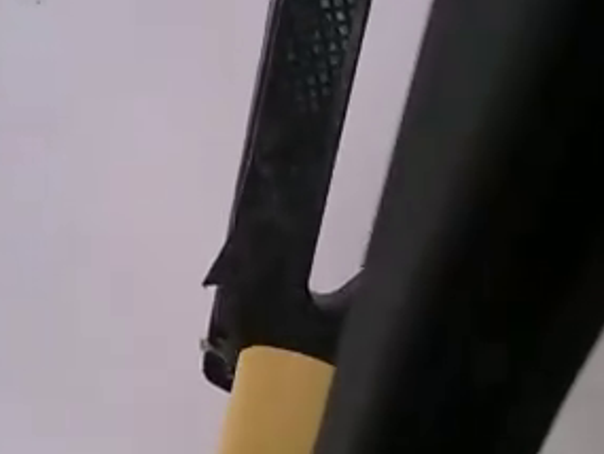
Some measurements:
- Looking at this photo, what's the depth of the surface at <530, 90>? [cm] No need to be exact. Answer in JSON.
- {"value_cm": 3}
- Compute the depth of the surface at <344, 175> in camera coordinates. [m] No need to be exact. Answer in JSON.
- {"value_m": 0.29}
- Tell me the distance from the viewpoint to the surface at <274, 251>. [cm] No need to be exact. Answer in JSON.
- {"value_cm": 9}
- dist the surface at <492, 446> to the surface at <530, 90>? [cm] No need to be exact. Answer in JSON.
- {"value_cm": 2}
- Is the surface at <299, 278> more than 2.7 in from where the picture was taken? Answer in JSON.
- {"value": true}
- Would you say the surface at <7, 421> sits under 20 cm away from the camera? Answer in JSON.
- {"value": false}
